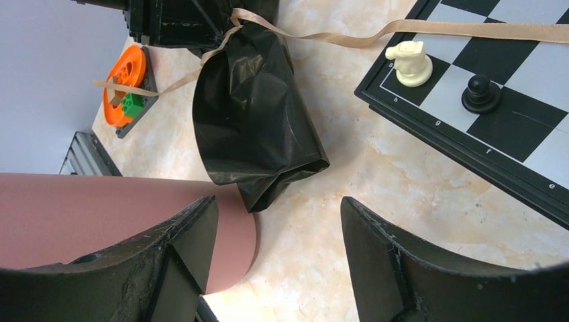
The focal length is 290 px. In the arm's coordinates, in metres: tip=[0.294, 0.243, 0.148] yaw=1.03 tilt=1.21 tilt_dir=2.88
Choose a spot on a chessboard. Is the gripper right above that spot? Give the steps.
Chessboard: pixel (508, 142)
Going straight down, the gripper lands at: (366, 217)
Error right in the picture ≈ 0.106 m
Error up in the picture ≈ 0.039 m
Picture right, in the arm's axes = (cos(yaw), sin(yaw)) = (cos(1.03), sin(1.03)) = (0.515, 0.857)
Picture up, in the arm's axes = (-sin(yaw), cos(yaw)) = (-0.857, 0.515)
Move = error right · picture right + error up · picture up = 0.106 · (0.515, 0.857) + 0.039 · (-0.857, 0.515) = (0.021, 0.111) m
Goal = tip + move = (0.294, 0.243) + (0.021, 0.111) = (0.315, 0.354) m
Length of the move = √(0.021² + 0.111²) = 0.113 m
Lined up (within 0.02 m)? 0.113 ≥ 0.02, so no
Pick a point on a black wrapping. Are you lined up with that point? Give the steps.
Black wrapping: pixel (262, 151)
Going straight down, the gripper lands at: (366, 217)
Error right in the picture ≈ -0.066 m
Error up in the picture ≈ 0.056 m
Picture right, in the arm's axes = (cos(yaw), sin(yaw)) = (cos(1.03), sin(1.03)) = (0.515, 0.857)
Picture up, in the arm's axes = (-sin(yaw), cos(yaw)) = (-0.857, 0.515)
Move = error right · picture right + error up · picture up = -0.066 · (0.515, 0.857) + 0.056 · (-0.857, 0.515) = (-0.082, -0.028) m
Goal = tip + move = (0.294, 0.243) + (-0.082, -0.028) = (0.212, 0.215) m
Length of the move = √((-0.082)² + (-0.028)²) = 0.087 m
Lined up (within 0.02 m)? 0.087 ≥ 0.02, so no
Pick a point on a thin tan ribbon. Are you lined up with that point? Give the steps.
Thin tan ribbon: pixel (516, 31)
Going straight down, the gripper lands at: (366, 217)
Error right in the picture ≈ 0.120 m
Error up in the picture ≈ 0.108 m
Picture right, in the arm's axes = (cos(yaw), sin(yaw)) = (cos(1.03), sin(1.03)) = (0.515, 0.857)
Picture up, in the arm's axes = (-sin(yaw), cos(yaw)) = (-0.857, 0.515)
Move = error right · picture right + error up · picture up = 0.120 · (0.515, 0.857) + 0.108 · (-0.857, 0.515) = (-0.031, 0.158) m
Goal = tip + move = (0.294, 0.243) + (-0.031, 0.158) = (0.263, 0.401) m
Length of the move = √((-0.031)² + 0.158²) = 0.161 m
Lined up (within 0.02 m)? 0.161 ≥ 0.02, so no
